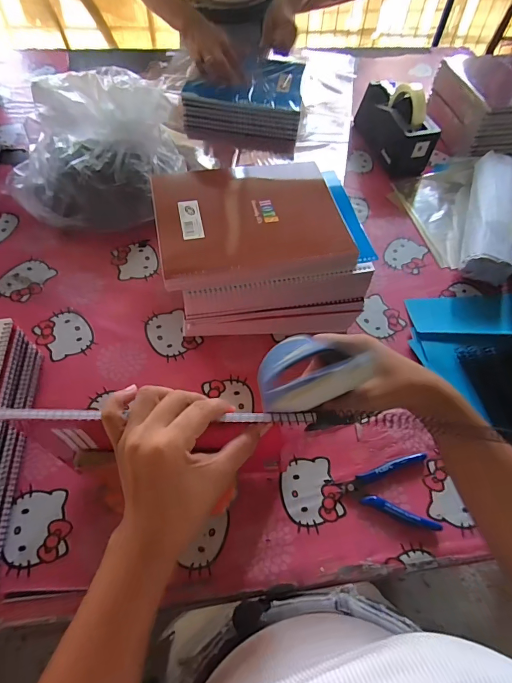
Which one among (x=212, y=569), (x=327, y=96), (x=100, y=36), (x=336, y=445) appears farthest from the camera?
(x=100, y=36)

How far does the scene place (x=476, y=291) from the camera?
66.1cm

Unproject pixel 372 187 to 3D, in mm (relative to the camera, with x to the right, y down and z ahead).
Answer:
(234, -309, 781)

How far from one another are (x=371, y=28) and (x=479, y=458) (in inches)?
73.92

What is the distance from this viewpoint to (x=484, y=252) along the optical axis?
0.626 metres

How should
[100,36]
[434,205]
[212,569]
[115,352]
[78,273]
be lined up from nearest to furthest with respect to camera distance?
[212,569]
[115,352]
[78,273]
[434,205]
[100,36]

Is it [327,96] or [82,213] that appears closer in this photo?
[82,213]

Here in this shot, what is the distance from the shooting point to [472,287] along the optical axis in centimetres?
66.1

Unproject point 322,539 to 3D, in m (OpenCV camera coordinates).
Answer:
(0.077, 0.230, 0.452)

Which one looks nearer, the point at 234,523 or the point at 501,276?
the point at 234,523

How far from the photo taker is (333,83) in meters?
0.934

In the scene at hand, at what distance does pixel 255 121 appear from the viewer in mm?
847

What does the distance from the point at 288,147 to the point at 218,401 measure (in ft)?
2.449

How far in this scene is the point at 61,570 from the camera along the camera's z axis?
0.428 metres

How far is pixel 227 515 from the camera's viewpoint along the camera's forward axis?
46.1 cm

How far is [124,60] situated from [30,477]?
1.657 m

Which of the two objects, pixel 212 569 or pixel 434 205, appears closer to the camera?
pixel 212 569

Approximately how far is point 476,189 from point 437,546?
62.2cm

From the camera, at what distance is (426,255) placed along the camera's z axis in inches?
27.50

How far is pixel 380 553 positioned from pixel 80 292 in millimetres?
553

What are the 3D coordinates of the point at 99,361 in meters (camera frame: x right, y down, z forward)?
(-0.223, 0.029, 0.556)

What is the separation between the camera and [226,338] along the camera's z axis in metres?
0.588

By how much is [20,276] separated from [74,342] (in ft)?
0.538
